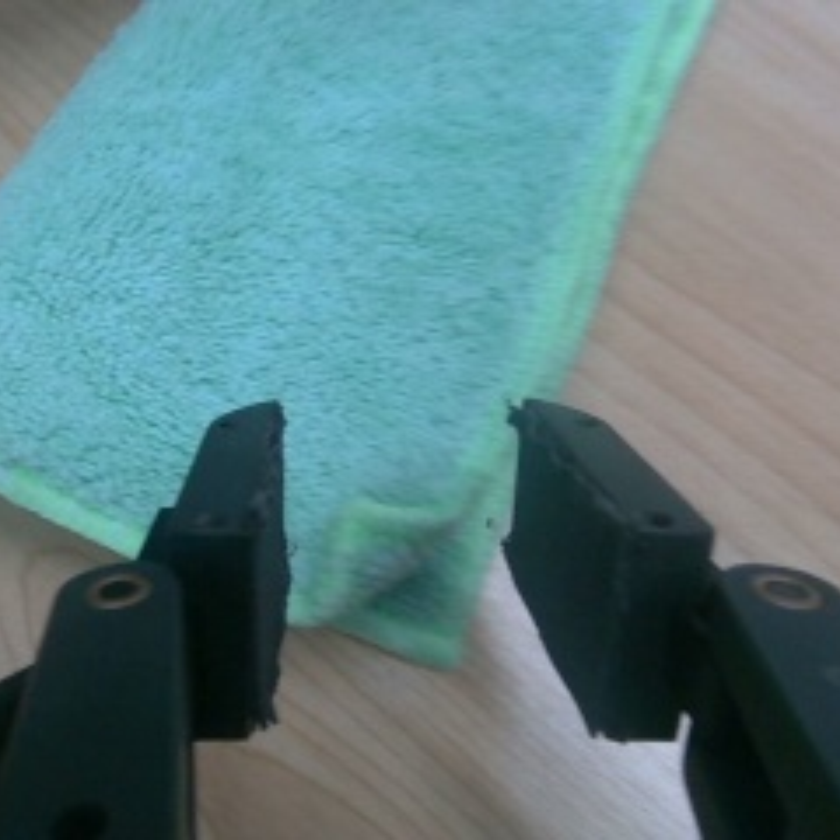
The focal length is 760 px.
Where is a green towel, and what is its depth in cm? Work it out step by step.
Location: (295, 222)
Edge pixels: (41, 134), (579, 342)
Size in pixels = √((579 − 41)² + (342 − 134)²) = 577 px
True size ≈ 13.4 cm
Depth = focal length × true size ÷ size in pixels = 760 × 13.4 ÷ 577 = 17.6 cm
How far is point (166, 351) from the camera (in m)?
0.147
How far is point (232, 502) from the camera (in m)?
0.077
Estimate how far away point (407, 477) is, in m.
0.129
